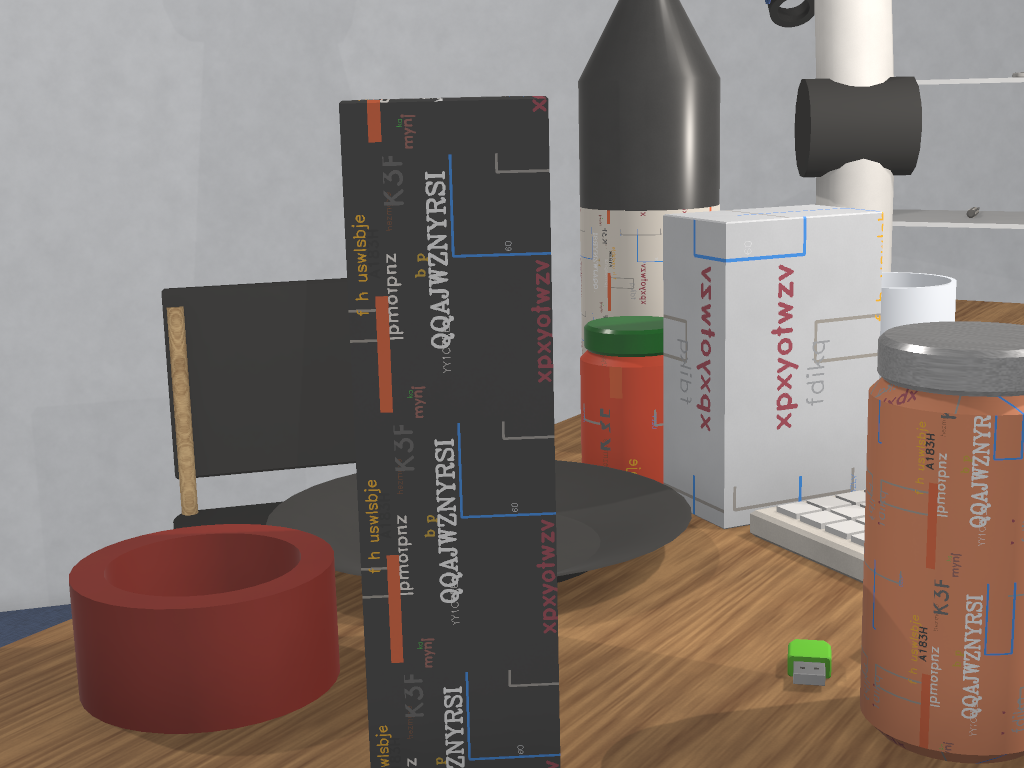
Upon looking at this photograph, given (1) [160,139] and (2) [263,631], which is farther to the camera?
(1) [160,139]

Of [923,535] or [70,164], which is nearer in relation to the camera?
[923,535]

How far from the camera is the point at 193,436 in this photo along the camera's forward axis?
94.89 inches

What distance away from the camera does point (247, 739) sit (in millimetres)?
508

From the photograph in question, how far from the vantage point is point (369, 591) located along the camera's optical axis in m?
0.44

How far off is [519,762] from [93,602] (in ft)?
0.57

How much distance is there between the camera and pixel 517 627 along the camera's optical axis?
1.450ft

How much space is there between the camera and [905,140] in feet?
3.52

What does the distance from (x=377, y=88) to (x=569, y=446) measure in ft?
8.26

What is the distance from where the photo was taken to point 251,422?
2.43 m

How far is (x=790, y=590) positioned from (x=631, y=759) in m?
0.18

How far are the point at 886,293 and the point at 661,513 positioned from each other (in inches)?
9.52

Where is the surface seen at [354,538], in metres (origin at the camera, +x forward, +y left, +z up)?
(0.718, 0.080, -0.079)

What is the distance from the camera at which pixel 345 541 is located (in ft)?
2.33

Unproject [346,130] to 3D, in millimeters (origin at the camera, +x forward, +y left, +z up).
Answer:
(408, 48, 74)

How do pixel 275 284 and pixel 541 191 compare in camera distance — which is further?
pixel 275 284

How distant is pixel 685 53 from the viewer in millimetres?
842
